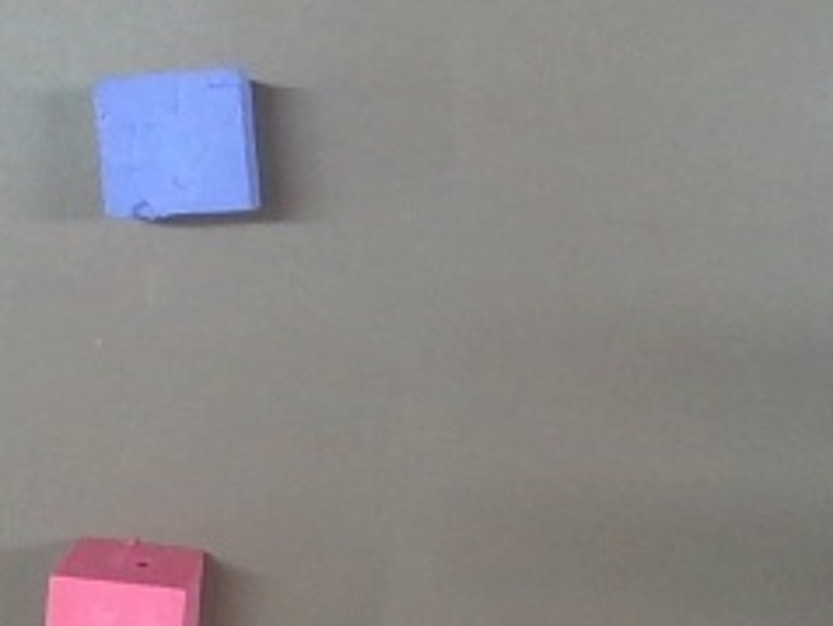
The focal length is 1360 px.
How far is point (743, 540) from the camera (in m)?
0.637
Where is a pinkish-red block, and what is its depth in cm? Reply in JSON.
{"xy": [124, 599], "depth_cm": 58.7}
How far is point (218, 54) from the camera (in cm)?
61.8
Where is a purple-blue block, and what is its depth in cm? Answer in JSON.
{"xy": [173, 127], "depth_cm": 56.6}
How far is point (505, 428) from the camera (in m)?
0.633
